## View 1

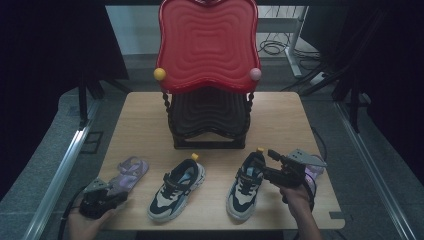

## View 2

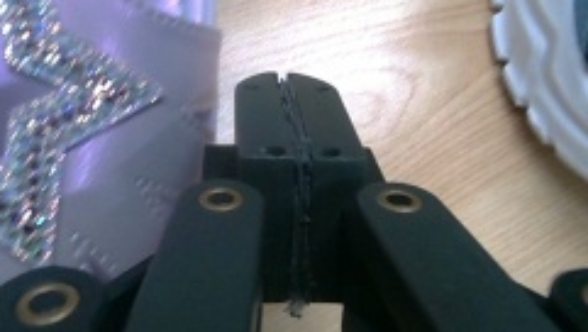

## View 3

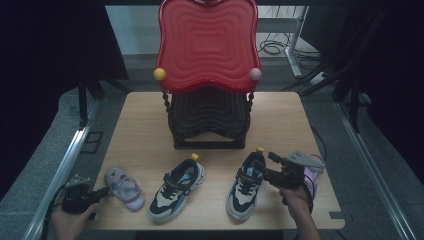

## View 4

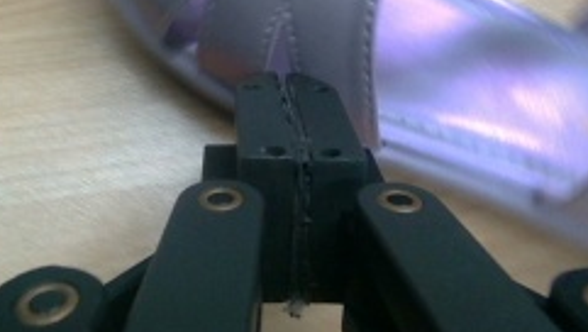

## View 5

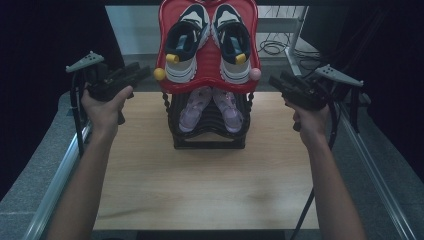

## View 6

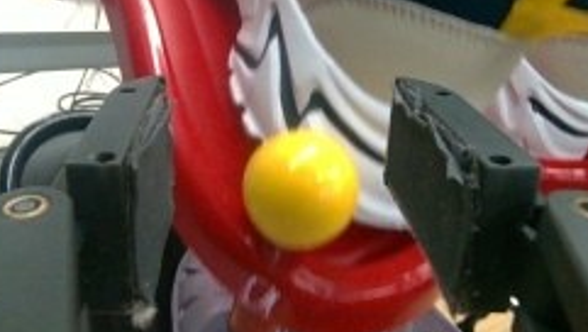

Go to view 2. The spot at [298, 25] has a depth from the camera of 147 mm.
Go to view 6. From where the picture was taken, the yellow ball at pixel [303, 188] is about 135 mm away.
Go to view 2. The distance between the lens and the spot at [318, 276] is 86 mm.
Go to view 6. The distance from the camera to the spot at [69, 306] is 57 mm.
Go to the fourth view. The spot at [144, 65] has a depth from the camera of 122 mm.
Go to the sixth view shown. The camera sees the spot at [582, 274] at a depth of 65 mm.
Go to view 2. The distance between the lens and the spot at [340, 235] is 85 mm.
